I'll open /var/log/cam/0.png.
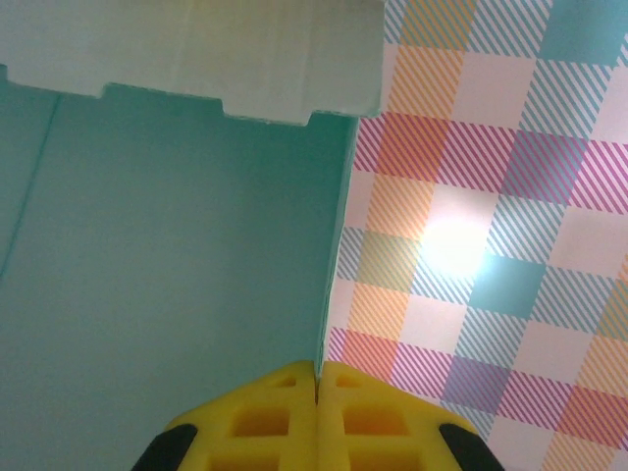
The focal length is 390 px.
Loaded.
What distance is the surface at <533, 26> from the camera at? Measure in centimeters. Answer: approx. 47.8 centimeters
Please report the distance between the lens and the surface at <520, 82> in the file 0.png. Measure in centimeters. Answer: approx. 49.6 centimeters
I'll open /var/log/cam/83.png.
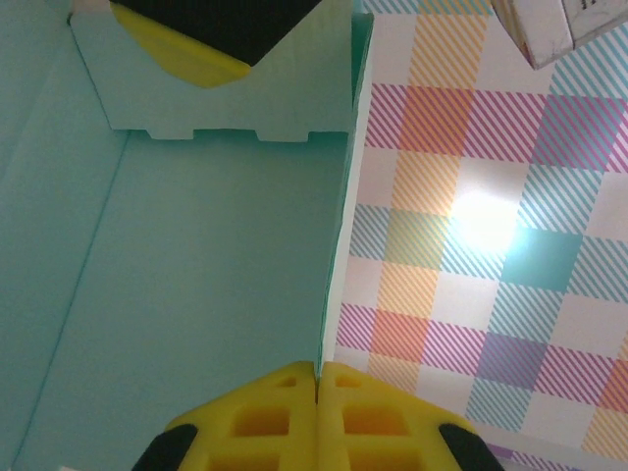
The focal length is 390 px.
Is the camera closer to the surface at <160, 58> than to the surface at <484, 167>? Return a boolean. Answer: true
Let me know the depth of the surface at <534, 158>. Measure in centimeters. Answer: approx. 51.1 centimeters
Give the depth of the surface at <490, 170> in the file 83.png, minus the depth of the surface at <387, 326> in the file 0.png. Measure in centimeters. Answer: -9.8 centimeters
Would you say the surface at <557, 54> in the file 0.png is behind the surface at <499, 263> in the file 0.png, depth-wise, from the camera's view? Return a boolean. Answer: false
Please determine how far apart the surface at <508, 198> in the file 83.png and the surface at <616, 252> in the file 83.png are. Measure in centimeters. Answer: approx. 15.7 centimeters
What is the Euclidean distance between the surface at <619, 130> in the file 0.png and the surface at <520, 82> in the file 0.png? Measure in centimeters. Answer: approx. 13.6 centimeters
